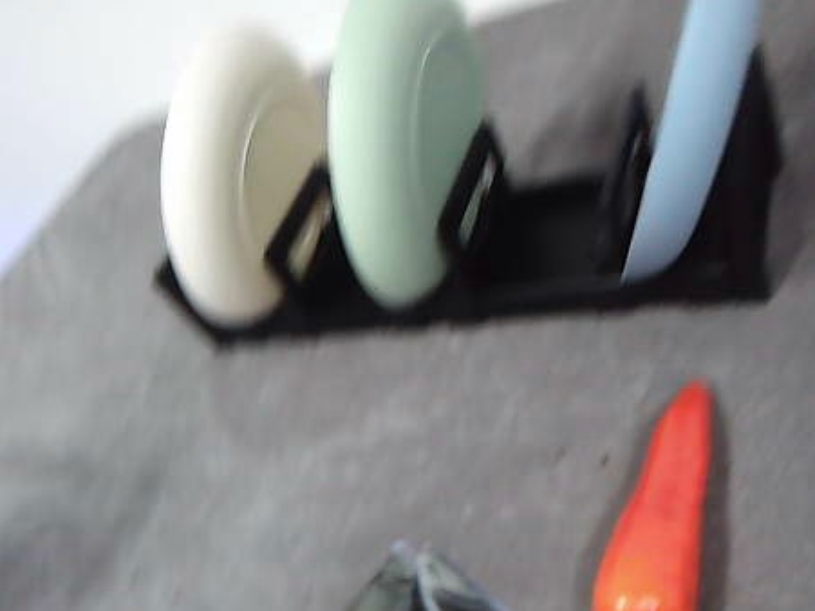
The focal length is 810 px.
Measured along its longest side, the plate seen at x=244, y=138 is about 16.9 cm.
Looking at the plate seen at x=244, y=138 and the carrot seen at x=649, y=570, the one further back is the plate.
